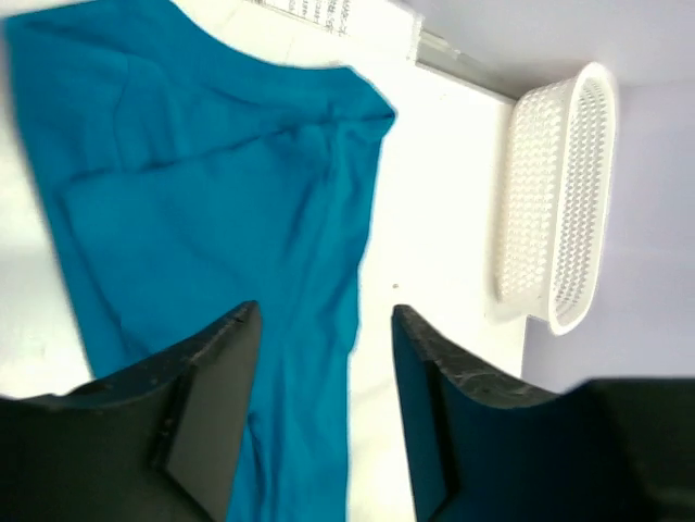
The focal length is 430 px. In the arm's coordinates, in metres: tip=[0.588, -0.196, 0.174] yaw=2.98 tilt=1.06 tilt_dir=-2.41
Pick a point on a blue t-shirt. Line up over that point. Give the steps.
Blue t-shirt: at (203, 171)
Spot straight below the gripper: (148, 272)
Gap right in the image ≈ 0.036 m
Gap up in the image ≈ 0.060 m
Image right, in the arm's axes = (cos(yaw), sin(yaw)) = (cos(2.98), sin(2.98)) = (-0.987, 0.161)
Image up, in the arm's axes = (-sin(yaw), cos(yaw)) = (-0.161, -0.987)
Move = gap right · image right + gap up · image up = 0.036 · (-0.987, 0.161) + 0.060 · (-0.161, -0.987) = (-0.045, -0.053) m
Target = tip + move = (0.588, -0.196) + (-0.045, -0.053) = (0.543, -0.249) m
Distance to move = √((-0.045)² + (-0.053)²) = 0.070 m
Lined up before moving (within 0.02 m)? 0.070 ≥ 0.02, so no
